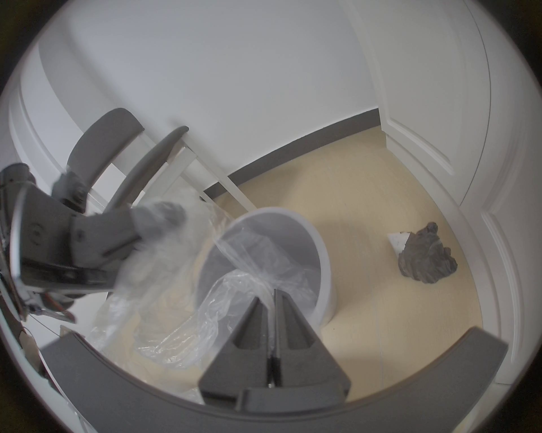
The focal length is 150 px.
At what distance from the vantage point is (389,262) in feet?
0.922

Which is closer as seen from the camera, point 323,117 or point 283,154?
point 323,117

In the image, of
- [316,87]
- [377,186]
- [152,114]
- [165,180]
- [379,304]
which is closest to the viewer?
[379,304]

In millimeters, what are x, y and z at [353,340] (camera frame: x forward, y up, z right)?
(228, -265, 178)

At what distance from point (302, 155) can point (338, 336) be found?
2.529 ft

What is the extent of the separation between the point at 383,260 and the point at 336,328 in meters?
0.196

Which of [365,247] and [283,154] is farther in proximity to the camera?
[283,154]

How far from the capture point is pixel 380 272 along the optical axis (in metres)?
0.282

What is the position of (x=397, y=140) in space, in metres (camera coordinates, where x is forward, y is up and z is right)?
(0.346, 0.248, 0.412)

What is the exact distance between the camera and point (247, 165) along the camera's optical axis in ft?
2.623

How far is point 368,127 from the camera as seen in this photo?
578mm

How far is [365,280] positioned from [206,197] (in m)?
0.802

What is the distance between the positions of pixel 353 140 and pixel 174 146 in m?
0.733

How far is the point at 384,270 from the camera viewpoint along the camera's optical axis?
27.9 cm

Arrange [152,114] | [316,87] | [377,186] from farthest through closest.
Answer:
[152,114], [316,87], [377,186]

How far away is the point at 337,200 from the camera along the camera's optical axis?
1.532 ft

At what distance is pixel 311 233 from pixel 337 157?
562 millimetres

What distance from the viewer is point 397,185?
1.208 feet

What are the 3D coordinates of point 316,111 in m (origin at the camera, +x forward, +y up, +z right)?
(0.561, 0.480, 0.210)

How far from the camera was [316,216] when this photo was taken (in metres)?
0.474

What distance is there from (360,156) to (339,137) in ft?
0.634

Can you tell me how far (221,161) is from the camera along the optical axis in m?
0.783
